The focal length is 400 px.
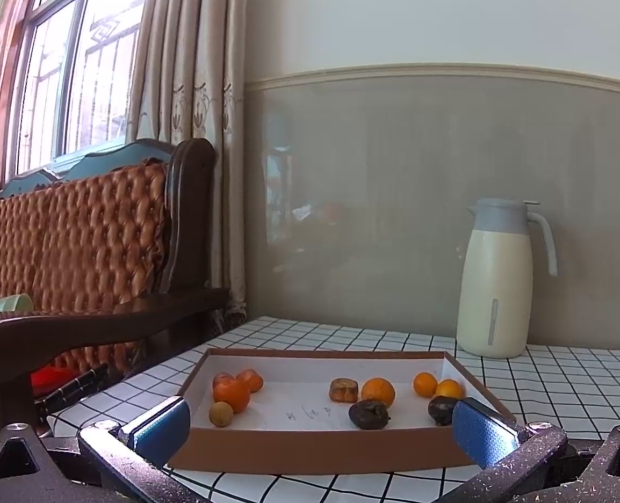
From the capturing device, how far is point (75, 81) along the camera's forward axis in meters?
1.36

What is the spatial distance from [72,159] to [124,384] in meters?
1.16

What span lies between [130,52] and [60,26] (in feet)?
2.35

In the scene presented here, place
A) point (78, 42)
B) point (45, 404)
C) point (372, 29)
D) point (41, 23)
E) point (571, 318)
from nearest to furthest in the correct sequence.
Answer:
point (45, 404)
point (571, 318)
point (372, 29)
point (78, 42)
point (41, 23)

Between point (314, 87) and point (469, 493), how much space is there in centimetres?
90.6

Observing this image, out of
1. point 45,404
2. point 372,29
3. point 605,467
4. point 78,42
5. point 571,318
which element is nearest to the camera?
point 605,467

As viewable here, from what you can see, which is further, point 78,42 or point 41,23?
point 41,23

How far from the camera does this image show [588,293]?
66.6 cm

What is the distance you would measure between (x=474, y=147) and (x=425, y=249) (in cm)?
23.5

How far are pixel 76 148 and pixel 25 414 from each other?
1275 mm

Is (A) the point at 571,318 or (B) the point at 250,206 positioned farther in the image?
(B) the point at 250,206

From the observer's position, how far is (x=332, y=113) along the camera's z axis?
33.53 inches

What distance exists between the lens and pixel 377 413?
394 millimetres

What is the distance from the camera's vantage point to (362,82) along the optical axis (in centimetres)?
82.3

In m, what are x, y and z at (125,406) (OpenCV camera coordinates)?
(-0.225, 0.180, 0.424)

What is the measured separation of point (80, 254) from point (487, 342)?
89.9 cm

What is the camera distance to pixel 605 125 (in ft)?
2.08

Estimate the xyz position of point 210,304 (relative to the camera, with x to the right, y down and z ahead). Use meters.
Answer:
(-0.208, 0.108, 0.817)

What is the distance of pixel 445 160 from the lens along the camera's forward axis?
770mm

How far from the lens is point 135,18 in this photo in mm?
1238

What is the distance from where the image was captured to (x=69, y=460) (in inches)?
2.95

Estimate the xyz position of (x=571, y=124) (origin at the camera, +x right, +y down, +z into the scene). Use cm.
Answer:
(52.3, -27.8, 66.4)

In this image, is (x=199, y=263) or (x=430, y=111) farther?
(x=199, y=263)
